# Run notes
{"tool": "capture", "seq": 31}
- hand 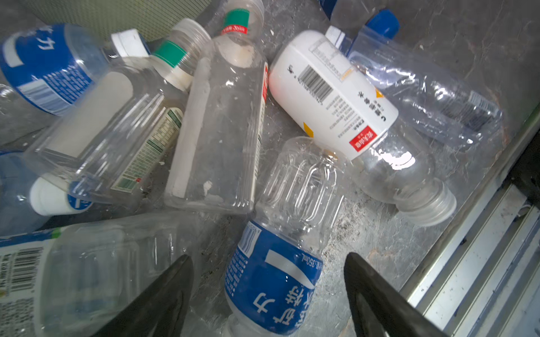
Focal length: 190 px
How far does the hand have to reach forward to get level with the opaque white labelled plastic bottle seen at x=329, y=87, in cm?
approximately 9.4 cm
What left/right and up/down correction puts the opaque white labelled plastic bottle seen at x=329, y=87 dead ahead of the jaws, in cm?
right by 4.9 cm and up by 6.8 cm
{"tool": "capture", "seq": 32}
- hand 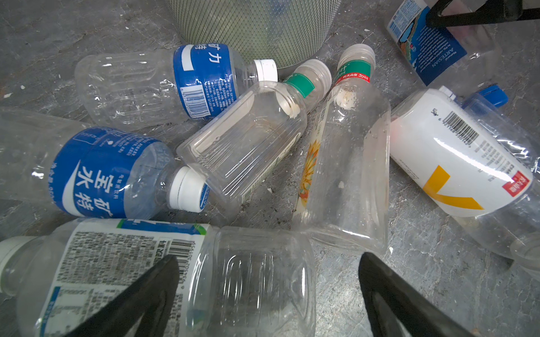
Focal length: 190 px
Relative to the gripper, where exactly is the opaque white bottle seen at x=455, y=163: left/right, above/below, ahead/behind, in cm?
right by 15.5 cm, up by 1.5 cm and forward by 7.4 cm
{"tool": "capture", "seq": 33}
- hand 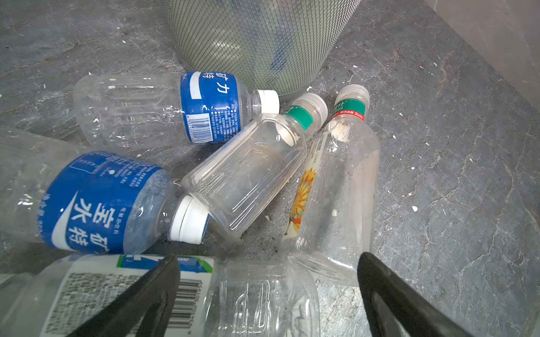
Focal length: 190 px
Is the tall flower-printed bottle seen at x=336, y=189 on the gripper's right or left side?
right
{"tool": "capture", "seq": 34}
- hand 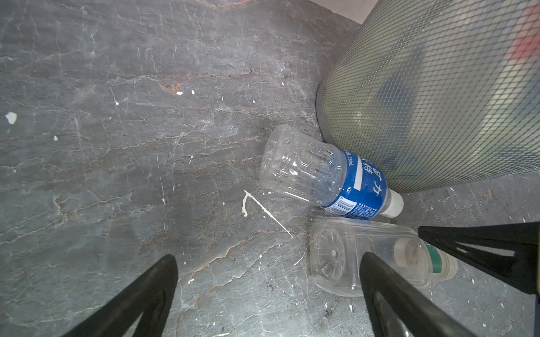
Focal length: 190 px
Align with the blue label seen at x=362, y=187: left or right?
right
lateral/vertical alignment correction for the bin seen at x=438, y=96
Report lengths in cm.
right by 14.0 cm and up by 6.2 cm
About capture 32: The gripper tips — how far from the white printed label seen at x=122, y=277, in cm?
approximately 7.7 cm
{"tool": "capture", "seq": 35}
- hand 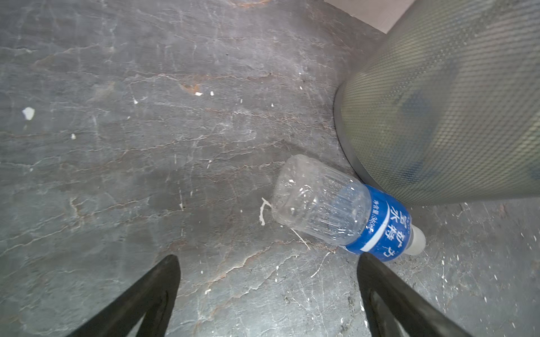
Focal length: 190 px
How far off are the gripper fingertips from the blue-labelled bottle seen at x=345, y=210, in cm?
approximately 9.9 cm
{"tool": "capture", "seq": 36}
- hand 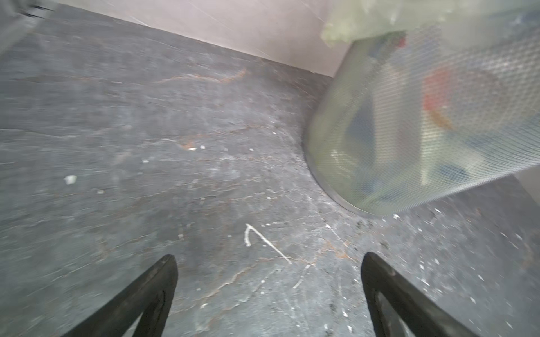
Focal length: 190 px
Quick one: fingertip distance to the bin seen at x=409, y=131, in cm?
approximately 18.7 cm
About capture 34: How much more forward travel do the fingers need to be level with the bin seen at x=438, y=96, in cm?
approximately 9.7 cm
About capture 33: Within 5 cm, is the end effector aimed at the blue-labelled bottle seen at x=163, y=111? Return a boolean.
false
